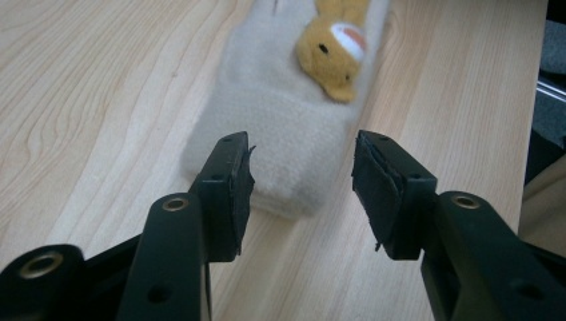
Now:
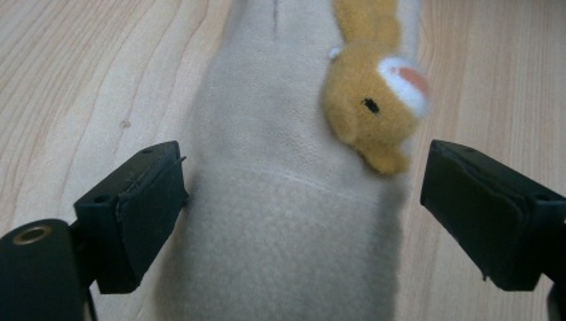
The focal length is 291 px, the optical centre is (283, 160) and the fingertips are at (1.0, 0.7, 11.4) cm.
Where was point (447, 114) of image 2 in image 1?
[409, 83]
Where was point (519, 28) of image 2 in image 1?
[480, 26]
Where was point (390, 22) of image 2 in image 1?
[356, 9]
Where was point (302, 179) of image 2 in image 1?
[279, 92]
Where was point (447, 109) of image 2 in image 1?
[409, 80]
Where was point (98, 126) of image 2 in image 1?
[157, 74]
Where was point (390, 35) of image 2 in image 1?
[353, 18]
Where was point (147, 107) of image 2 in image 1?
[189, 65]
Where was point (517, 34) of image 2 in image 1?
[477, 30]
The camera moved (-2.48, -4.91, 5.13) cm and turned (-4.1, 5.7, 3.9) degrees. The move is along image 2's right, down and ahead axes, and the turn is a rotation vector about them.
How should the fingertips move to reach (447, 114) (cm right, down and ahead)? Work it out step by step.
Match in image 1: (409, 83)
Lens distortion: small
Without the rotation = (409, 83) rotated by (4.1, -5.7, -3.9) degrees = (372, 56)
Shift in x = 372 − 447 = -75 px
Pixels from centre = 372 − 283 = 89 px
Depth = (focal length × move right − pixels from centre × move ahead) ÷ shift = (291 × (-2.48) − 89 × 5.13) ÷ (-75) = (-721.68 − 456.57) ÷ (-75) = -1178.25 ÷ (-75) = 15.7 cm
Right of the camera ≈ 9.0 cm
Down from the camera ≈ -2.5 cm
From the fingertips = (right, down, depth) − fingertips = (9.0, -2.5, 15.7) − (1.0, 0.7, 11.4) = (8.0, -3.2, 4.3) cm
Would closing now pinch that exact spot? no
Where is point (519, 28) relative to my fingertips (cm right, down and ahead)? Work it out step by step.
Match in image 1: (480, 26)
Lens distortion: small
Without the rotation = (480, 26) rotated by (4.1, -5.7, -3.9) degrees = (437, -3)
Shift in x = 437 − 519 = -82 px
Pixels from centre = 437 − 283 = 154 px
Depth = (focal length × move right − pixels from centre × move ahead) ÷ shift = (291 × (-2.48) − 154 × 5.13) ÷ (-82) = (-721.68 − 790.02) ÷ (-82) = -1511.7 ÷ (-82) = 18.4 cm
Right of the camera ≈ 15.1 cm
Down from the camera ≈ -8.4 cm
From the fingertips = (right, down, depth) − fingertips = (15.1, -8.4, 18.4) − (1.0, 0.7, 11.4) = (14.1, -9.1, 7.0) cm
Would closing now pinch that exact spot? no
